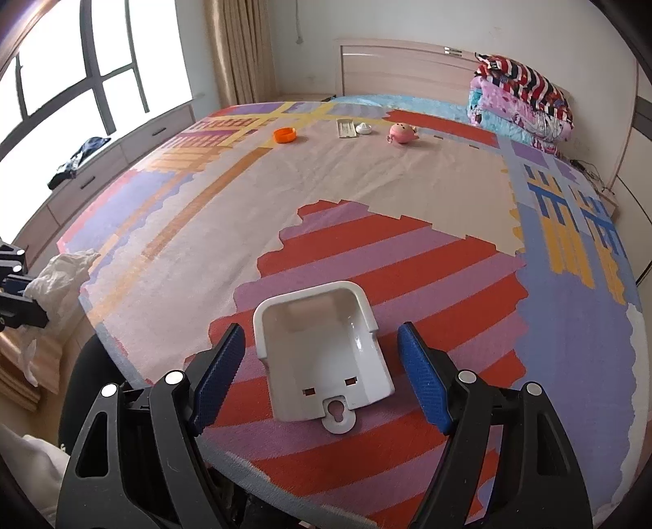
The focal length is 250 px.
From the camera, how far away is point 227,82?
128.7 centimetres

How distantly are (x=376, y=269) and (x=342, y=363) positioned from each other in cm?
6.6

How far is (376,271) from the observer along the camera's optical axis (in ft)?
0.506

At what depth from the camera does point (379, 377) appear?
0.325 feet

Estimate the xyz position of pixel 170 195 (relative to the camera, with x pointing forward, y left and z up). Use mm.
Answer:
(246, 183, 83)

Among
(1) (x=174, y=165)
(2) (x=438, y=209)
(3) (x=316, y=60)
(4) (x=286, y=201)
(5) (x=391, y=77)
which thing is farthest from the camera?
(3) (x=316, y=60)

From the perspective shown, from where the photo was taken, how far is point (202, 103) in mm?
1311

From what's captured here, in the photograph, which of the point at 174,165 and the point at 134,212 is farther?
the point at 174,165

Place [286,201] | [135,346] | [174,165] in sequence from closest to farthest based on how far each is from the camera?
[135,346] < [286,201] < [174,165]

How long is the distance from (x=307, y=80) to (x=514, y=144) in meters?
2.076

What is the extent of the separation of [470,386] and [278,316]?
89 mm

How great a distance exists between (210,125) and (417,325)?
511 mm

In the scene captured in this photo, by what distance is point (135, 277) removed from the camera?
0.170 metres

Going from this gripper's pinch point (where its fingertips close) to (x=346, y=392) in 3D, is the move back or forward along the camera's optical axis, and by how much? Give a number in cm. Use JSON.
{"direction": "back", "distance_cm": 2.3}

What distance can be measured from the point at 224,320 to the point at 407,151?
0.251 metres

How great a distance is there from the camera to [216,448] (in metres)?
0.091

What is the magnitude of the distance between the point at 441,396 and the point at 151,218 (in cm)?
29.1

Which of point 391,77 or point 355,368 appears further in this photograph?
point 391,77

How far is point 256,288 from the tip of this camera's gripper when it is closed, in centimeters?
5.6

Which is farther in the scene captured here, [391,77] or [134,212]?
[391,77]

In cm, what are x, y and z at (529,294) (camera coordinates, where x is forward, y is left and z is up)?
(12.9, -14.0, -2.0)

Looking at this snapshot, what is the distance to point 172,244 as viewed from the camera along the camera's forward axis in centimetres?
19.1

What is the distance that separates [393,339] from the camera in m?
0.125

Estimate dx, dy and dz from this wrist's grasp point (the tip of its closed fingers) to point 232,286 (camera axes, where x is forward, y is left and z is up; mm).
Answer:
(27, 62, 23)

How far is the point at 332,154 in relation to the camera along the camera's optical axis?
0.846ft

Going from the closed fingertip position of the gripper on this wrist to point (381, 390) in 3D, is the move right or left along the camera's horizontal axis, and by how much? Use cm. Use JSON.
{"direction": "right", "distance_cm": 2.3}

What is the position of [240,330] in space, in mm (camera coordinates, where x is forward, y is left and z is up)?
(105, 38, -29)
